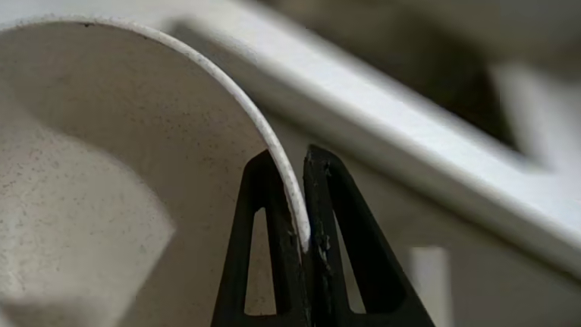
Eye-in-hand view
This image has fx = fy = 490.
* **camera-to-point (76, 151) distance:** 6.3 inches
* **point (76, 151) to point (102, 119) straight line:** 0.6 inches
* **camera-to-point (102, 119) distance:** 6.1 inches
